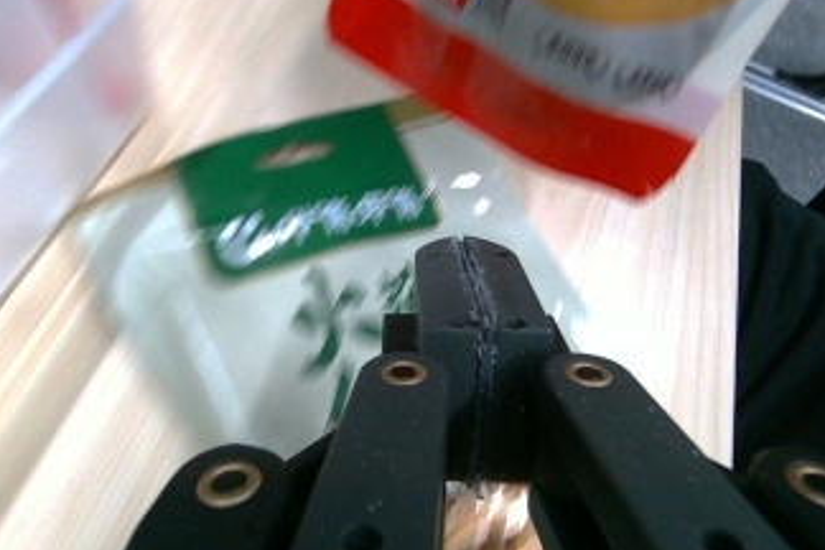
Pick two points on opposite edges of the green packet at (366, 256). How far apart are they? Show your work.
Real size ≈ 12.3 cm
Edges: (130, 344), (517, 201)
Size in the image = √((517 − 130)² + (344 − 201)²) = 413 px
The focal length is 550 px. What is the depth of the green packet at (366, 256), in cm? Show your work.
Distance = focal length × real size ÷ size in the image = 550 × 12.3 ÷ 413 = 16.4 cm
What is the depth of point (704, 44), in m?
0.11
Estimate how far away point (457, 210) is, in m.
0.18
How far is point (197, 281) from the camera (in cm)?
14.3
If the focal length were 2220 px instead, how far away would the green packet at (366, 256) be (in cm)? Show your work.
Distance = focal length × real size ÷ size in the image = 2220 × 12.3 ÷ 413 = 66.1 cm
